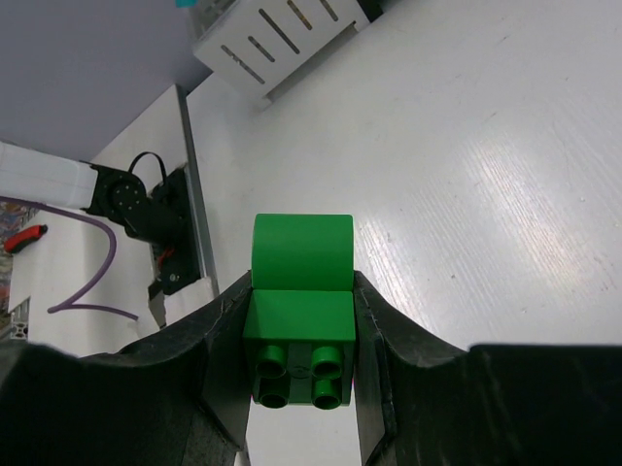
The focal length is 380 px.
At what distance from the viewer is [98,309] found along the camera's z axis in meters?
0.62

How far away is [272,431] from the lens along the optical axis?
407 millimetres

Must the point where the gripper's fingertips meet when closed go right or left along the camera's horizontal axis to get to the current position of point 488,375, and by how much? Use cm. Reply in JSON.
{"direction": "right", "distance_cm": 2.0}

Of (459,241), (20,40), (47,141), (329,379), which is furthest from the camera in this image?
(47,141)

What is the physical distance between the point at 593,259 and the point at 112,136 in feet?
2.69

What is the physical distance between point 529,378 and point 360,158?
42.1cm

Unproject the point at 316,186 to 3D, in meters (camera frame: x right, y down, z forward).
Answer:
(-0.003, -0.054, 0.465)

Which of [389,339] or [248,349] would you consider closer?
[389,339]

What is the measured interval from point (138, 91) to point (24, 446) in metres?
0.79

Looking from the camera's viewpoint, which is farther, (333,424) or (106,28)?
(106,28)

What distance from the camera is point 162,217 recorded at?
0.53 metres

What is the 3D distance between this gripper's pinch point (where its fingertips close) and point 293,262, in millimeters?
30

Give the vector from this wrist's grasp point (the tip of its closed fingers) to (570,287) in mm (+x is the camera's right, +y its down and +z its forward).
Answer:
(204, 27, 149)

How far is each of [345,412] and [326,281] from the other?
0.30 meters

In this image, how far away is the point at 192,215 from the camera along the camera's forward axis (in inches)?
22.08

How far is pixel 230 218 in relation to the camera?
0.53 m

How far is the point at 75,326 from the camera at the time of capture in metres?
0.68

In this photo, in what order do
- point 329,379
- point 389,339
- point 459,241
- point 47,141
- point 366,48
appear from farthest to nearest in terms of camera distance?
1. point 47,141
2. point 366,48
3. point 459,241
4. point 329,379
5. point 389,339

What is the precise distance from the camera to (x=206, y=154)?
606 millimetres

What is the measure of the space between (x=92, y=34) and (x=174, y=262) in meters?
0.39

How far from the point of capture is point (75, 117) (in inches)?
27.99

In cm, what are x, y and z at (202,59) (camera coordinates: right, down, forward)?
(-14.2, -20.9, 46.3)

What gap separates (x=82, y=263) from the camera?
0.72 m

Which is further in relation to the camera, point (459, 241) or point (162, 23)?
point (162, 23)

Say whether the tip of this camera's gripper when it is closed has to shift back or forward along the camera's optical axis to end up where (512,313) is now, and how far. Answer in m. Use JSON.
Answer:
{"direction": "forward", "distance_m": 0.166}

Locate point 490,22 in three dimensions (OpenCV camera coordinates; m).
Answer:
(0.181, -0.220, 0.398)

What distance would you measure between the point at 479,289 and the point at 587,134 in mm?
160
